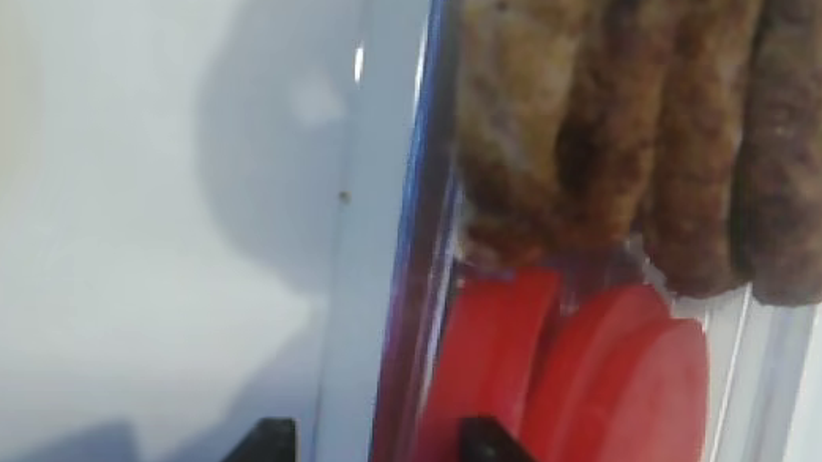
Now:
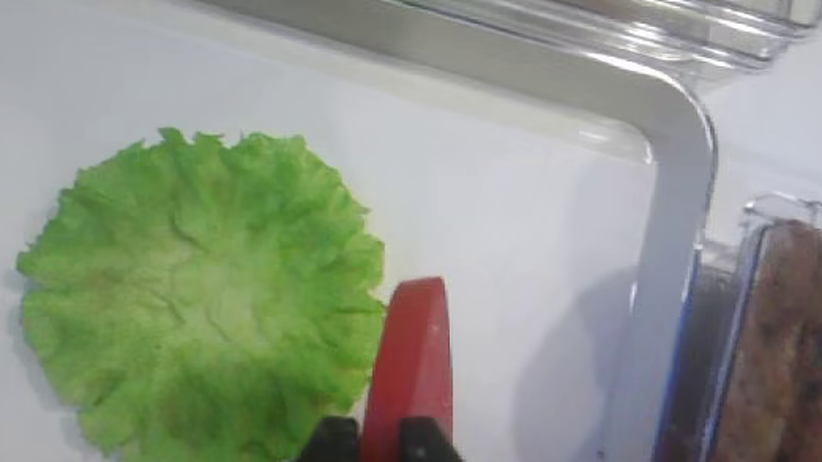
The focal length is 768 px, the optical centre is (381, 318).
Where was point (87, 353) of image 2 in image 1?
out of view
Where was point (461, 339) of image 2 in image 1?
[87, 23]
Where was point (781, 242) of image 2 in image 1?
out of view
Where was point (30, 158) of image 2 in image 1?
out of view
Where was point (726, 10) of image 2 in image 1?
out of view
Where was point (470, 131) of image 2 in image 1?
out of view
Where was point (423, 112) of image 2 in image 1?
out of view
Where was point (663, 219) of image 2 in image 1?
out of view
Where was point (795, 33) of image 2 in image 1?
out of view
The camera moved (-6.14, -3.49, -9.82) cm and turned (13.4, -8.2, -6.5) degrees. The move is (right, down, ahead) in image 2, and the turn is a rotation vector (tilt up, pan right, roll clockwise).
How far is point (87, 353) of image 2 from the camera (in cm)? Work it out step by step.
Match in image 1: out of view, so can't triangulate
Depth ≈ 24.9 cm
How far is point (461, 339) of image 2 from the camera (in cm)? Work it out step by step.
Match in image 1: (87, 23)
Lens distortion: small
Corrected for the turn = (87, 23) rotated by (-13.4, 8.2, 6.5) degrees = (243, 201)
Parallax in x = 243 - 461 = -218 px
Pixels from centre = 243 - 381 = -138 px
Depth = (focal length * move right - pixels from centre * move ahead) / parallax = (768 * (-6.14) - (-138) * (-9.82)) / (-218) = (-4715.52 - 1355.16) / (-218) = -6070.68 / (-218) = 27.8 cm
